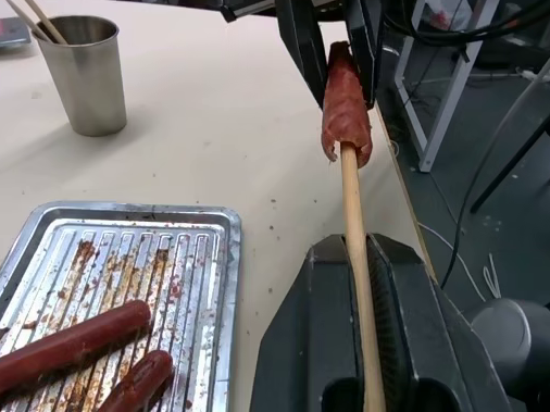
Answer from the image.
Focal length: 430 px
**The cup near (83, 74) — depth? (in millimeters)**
About 344 mm

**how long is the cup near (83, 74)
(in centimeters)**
About 9.9 cm

